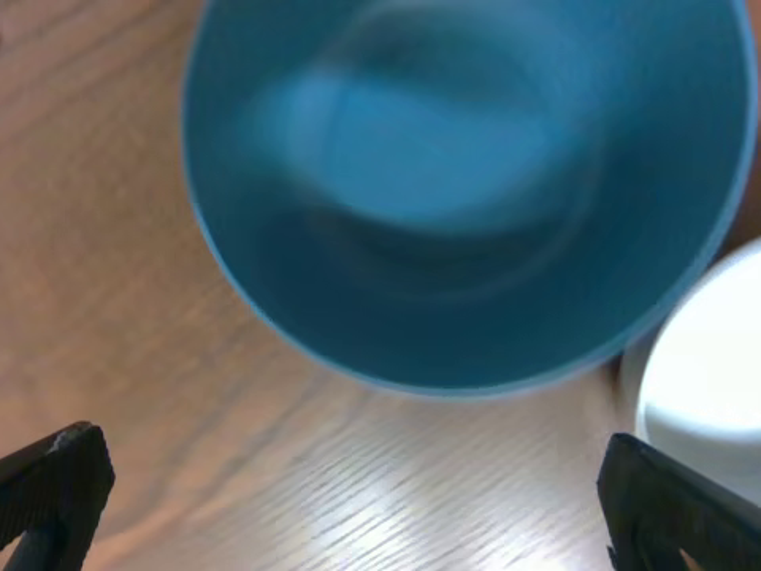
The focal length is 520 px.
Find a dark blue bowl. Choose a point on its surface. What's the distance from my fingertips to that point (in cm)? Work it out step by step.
Where the fingertips would meet: pixel (346, 472), depth ≈ 9.5 cm
Dark blue bowl: pixel (470, 159), depth ≈ 21.2 cm
Ahead = object depth − fingertip depth = 21.2 − 9.5 = 11.7 cm
Right of the fingertips ≈ 5.1 cm
Down from the fingertips ≈ -8.6 cm
Distance = √(ahead² + right² + down²) = √(11.7² + 5.1² + (-8.6)²) = 15.4 cm
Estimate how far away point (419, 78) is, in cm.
21.0
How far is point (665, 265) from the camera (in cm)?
15.9
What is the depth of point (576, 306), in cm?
17.9
